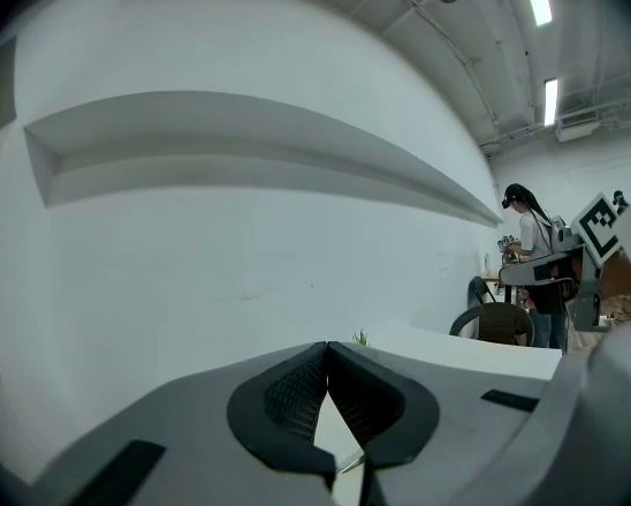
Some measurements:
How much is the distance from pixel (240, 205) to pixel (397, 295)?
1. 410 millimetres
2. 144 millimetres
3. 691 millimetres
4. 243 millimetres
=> 3
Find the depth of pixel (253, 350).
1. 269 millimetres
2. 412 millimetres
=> 2
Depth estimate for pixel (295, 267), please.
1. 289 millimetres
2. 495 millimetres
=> 2
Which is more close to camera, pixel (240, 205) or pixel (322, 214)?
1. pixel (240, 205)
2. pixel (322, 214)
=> 1
